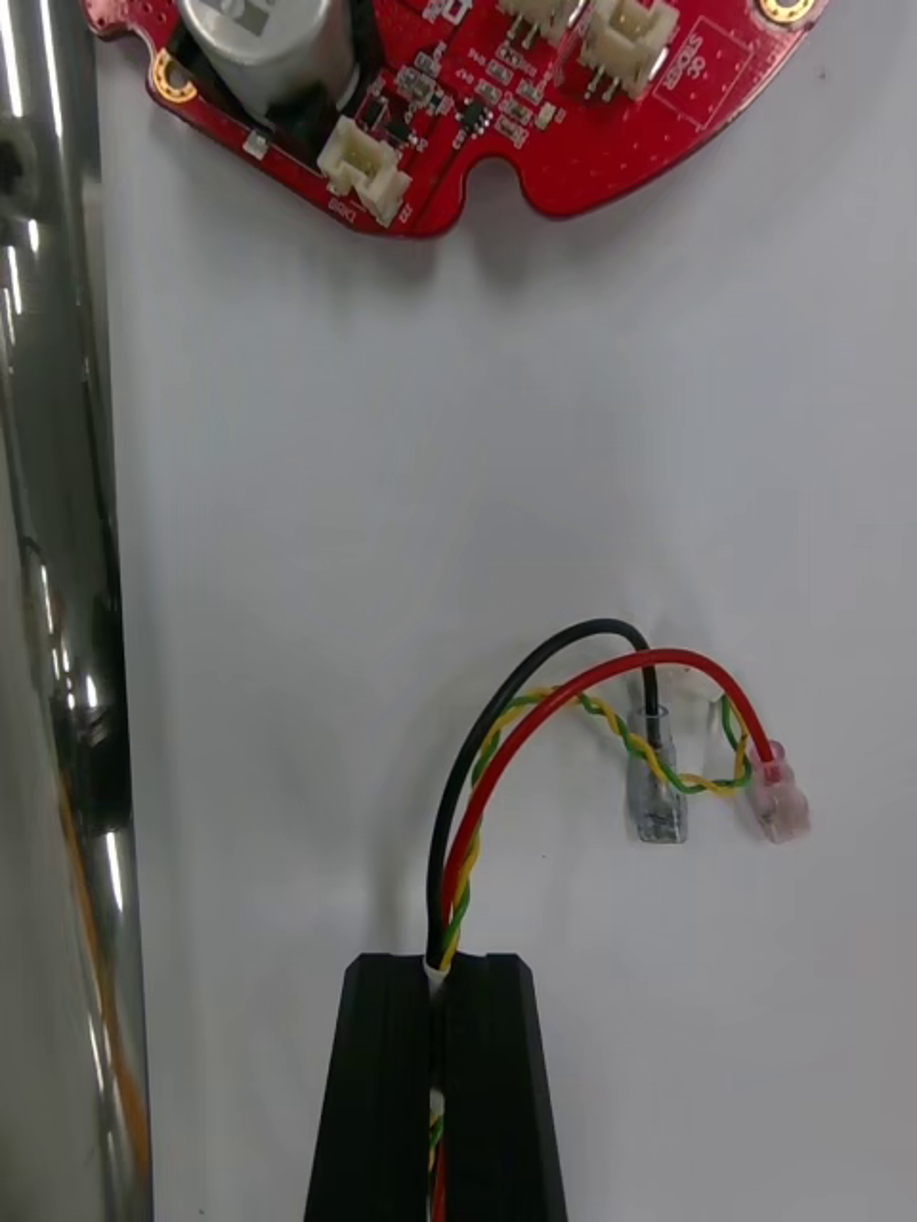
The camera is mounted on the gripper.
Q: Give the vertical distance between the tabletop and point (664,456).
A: Relative to the tabletop, the height of point (664,456) is 0 millimetres.
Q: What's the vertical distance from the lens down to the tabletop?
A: The lens's height over the tabletop is 108 millimetres.
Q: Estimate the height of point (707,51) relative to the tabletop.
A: Relative to the tabletop, the height of point (707,51) is 15 millimetres.
